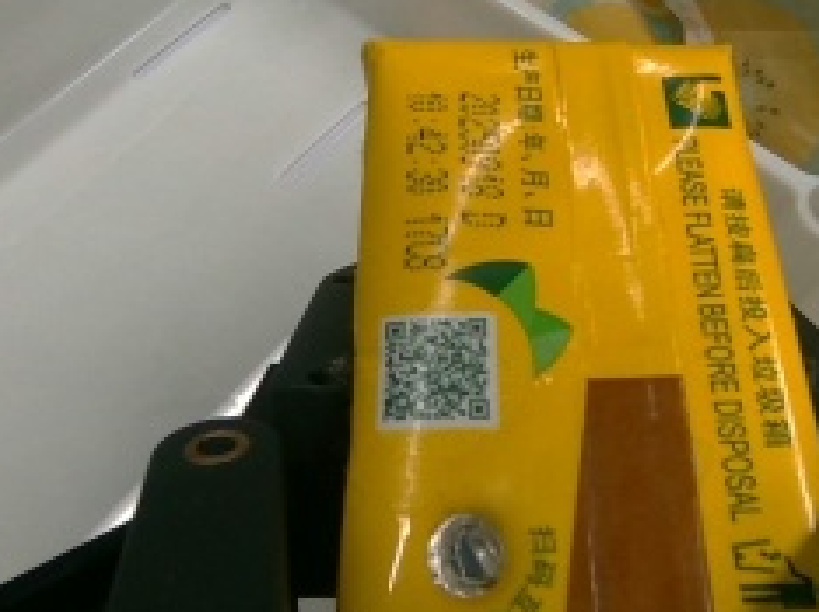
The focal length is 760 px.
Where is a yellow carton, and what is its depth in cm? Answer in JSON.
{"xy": [593, 547], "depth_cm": 6.5}
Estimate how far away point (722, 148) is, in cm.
8.3
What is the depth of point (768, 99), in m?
0.177
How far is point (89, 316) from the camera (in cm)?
17.9
